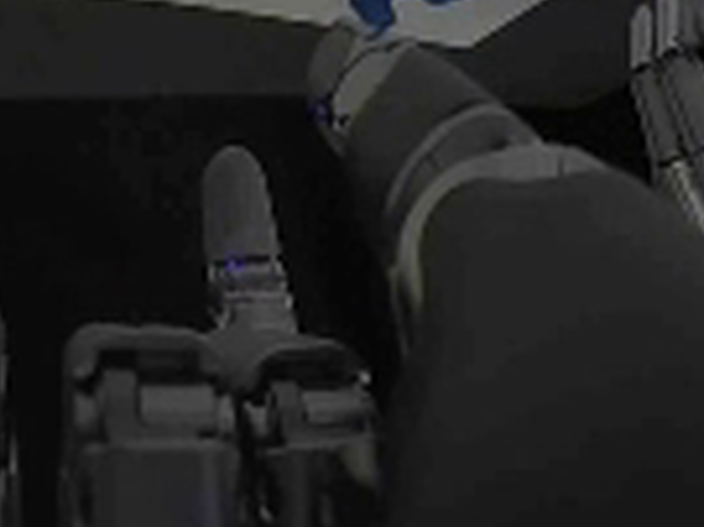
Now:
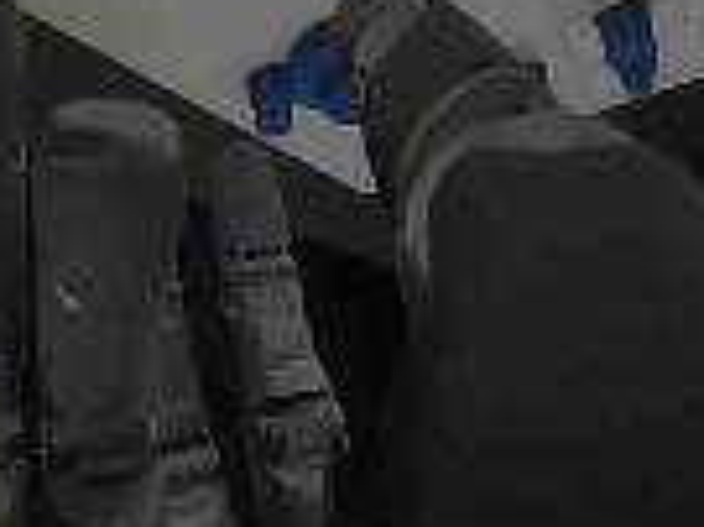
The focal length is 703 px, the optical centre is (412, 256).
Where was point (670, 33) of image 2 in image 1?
out of view
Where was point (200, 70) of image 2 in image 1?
out of view
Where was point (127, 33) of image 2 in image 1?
out of view
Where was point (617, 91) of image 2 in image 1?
out of view
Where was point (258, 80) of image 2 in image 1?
out of view
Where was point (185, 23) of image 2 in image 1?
out of view
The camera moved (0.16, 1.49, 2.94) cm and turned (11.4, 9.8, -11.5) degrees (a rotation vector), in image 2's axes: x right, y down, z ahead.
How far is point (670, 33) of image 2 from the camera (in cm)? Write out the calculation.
In image 1: out of view, so can't triangulate
Estimated depth: about 31.1 cm
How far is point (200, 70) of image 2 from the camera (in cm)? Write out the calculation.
In image 1: out of view, so can't triangulate
Estimated depth: about 28.4 cm
